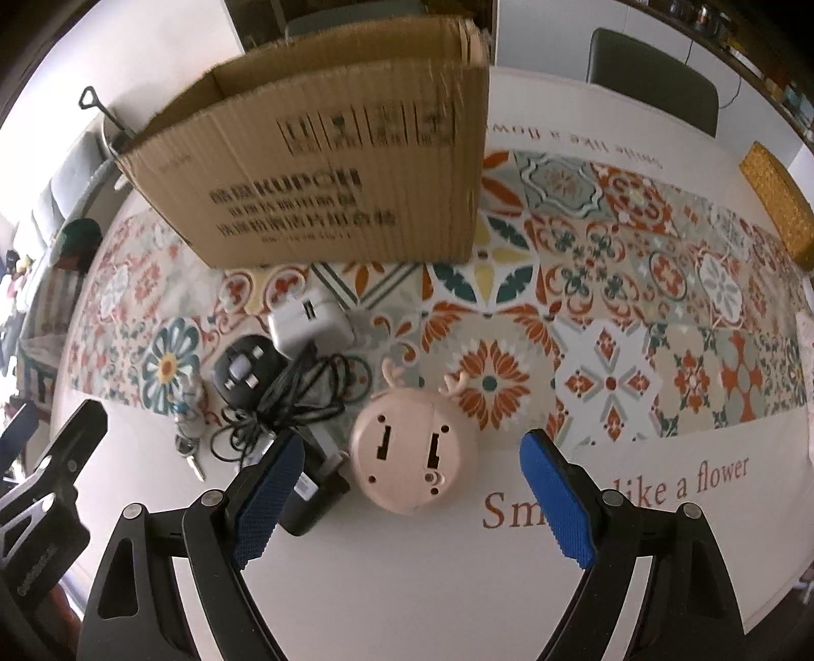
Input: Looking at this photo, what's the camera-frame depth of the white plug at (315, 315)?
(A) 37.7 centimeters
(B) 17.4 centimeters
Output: (B) 17.4 centimeters
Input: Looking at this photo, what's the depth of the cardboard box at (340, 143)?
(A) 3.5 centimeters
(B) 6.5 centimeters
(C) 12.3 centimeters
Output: (C) 12.3 centimeters
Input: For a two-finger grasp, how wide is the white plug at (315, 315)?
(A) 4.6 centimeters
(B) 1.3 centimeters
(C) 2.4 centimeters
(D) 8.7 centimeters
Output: (A) 4.6 centimeters
